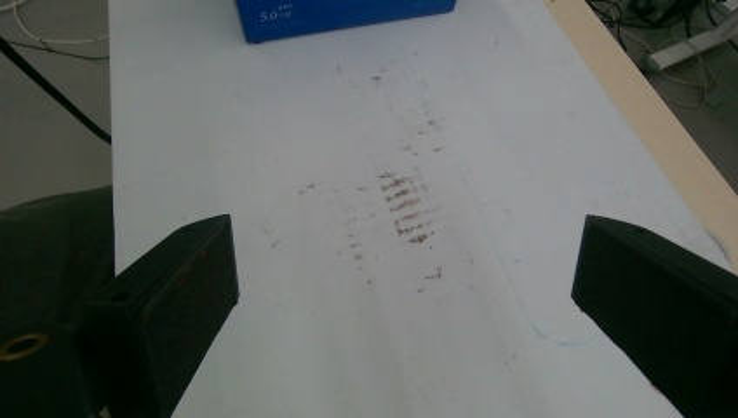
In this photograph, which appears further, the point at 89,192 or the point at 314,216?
the point at 89,192

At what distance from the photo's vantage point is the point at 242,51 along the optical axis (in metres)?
0.399

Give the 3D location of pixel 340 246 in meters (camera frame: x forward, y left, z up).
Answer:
(0.316, 0.023, -0.032)

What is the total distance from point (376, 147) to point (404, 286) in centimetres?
13.5

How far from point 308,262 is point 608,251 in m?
0.250

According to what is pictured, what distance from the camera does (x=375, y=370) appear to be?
0.911ft

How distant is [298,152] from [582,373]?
0.297 m

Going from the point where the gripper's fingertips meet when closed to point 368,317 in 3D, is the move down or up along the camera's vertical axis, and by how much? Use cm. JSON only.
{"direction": "down", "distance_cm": 7.8}

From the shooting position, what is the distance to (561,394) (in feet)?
0.921

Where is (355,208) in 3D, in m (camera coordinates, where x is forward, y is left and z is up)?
(0.331, 0.011, 0.000)

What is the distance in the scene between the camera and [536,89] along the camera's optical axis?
0.411 m

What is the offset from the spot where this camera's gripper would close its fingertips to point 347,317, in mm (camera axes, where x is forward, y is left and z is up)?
(180, 25, -78)

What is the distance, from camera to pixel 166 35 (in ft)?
1.315

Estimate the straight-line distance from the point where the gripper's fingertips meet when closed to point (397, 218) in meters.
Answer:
0.219

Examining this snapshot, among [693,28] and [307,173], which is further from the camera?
[693,28]

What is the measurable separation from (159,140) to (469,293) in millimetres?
306

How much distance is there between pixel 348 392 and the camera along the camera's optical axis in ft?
0.884

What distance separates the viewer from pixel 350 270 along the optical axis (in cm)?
30.7

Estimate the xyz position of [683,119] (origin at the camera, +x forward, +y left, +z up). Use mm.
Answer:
(1355, -1137, 321)

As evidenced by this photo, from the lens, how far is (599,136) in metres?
0.391

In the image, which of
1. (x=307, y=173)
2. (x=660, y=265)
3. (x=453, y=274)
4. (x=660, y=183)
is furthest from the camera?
(x=660, y=183)

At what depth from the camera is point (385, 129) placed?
0.370 meters

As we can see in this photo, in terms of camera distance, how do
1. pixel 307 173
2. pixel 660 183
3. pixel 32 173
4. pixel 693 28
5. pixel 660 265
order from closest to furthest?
1. pixel 660 265
2. pixel 307 173
3. pixel 660 183
4. pixel 32 173
5. pixel 693 28

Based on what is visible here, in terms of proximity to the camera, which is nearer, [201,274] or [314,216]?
[201,274]

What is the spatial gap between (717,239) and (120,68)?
61.4 cm

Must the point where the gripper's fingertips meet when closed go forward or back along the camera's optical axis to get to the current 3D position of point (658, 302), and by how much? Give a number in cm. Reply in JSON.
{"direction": "back", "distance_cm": 4.3}
